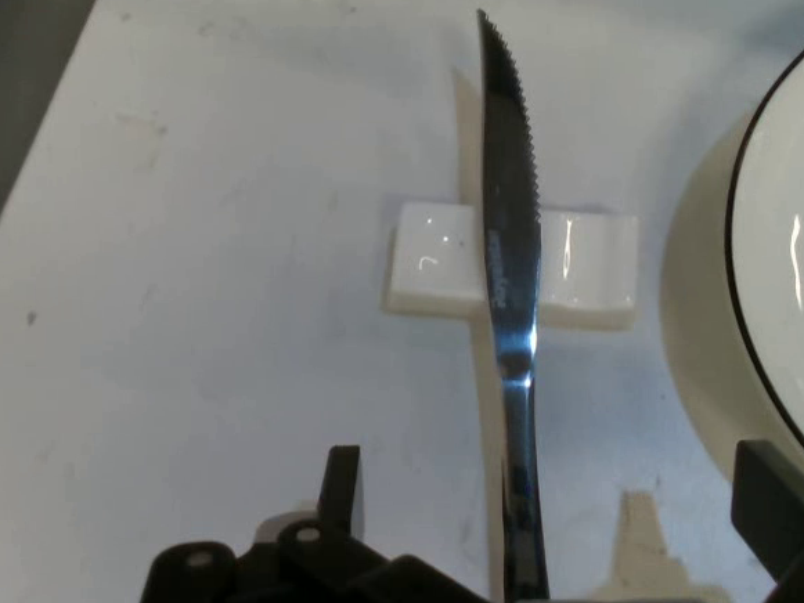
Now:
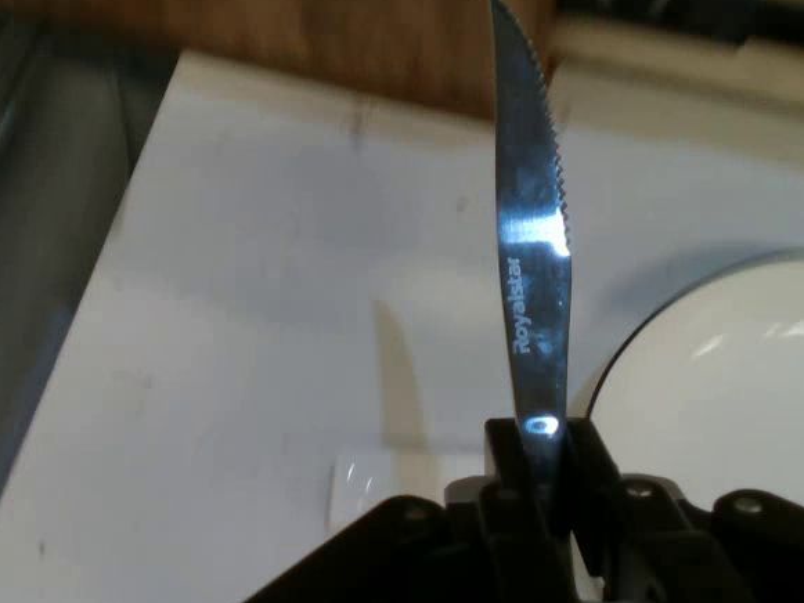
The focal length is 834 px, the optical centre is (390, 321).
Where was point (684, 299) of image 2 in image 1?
out of view
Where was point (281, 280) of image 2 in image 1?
[328, 8]
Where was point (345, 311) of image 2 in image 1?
[408, 47]
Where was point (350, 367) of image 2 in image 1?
[415, 114]
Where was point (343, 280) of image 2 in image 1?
[407, 9]
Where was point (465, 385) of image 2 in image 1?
[561, 136]
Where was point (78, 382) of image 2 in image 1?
[76, 127]
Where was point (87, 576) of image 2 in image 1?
[91, 351]
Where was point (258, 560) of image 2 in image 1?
[300, 338]
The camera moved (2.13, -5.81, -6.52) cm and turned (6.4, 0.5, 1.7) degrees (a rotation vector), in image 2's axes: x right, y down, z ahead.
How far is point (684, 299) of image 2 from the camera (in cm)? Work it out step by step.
Same point in image 1: out of view, so can't triangulate
Depth ≈ 32.4 cm
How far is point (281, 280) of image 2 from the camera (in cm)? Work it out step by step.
Same point in image 1: (328, 8)
Lens distortion: small
Without the rotation = (328, 8) rotated by (-6.4, -0.5, -1.7) degrees = (315, 112)
Parallax in y = 112 - 280 = -168 px
Pixels from centre = 112 - 321 = -209 px
Depth = (focal length × move down - pixels from centre × move ahead) / parallax = (834 × (-5.81) - (-209) × (-6.52)) / (-168) = (-4845.54 - 1362.68) / (-168) = -6208.22 / (-168) = 37.0 cm
